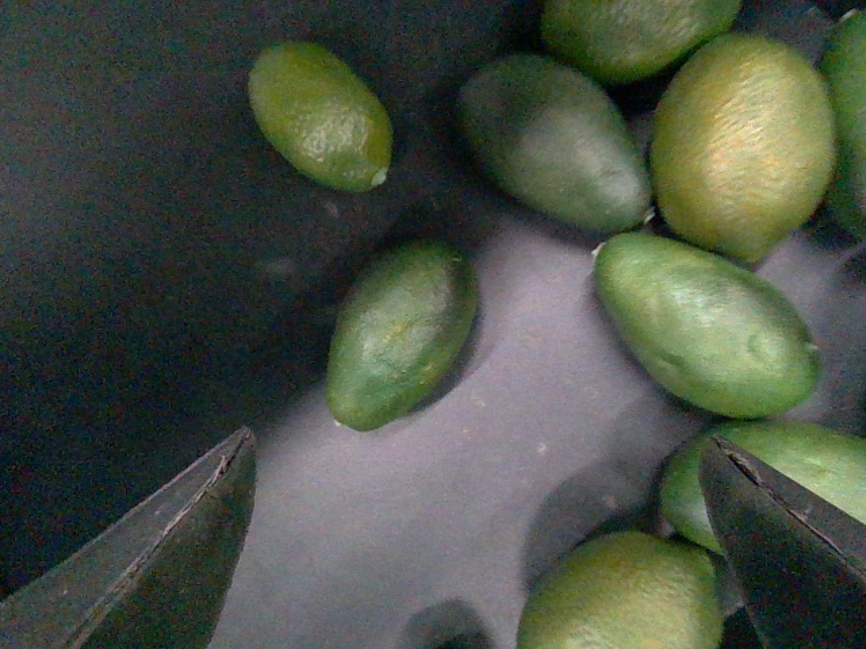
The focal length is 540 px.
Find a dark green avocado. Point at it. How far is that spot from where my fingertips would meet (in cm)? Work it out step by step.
Where the fingertips would meet: at (475, 452), depth ≈ 10.0 cm
Dark green avocado: at (401, 331), depth ≈ 22.5 cm
Forward = object depth - fingertip depth = 22.5 - 10.0 = 12.5 cm
Right of the fingertips ≈ -2.1 cm
Down from the fingertips ≈ -2.2 cm
Total distance = sqrt(forward^2 + right^2 + down^2) = sqrt(12.5^2 + (-2.1)^2 + (-2.2)^2) = 12.9 cm
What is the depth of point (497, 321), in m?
0.269
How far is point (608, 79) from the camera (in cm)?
24.4
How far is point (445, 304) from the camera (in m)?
0.229
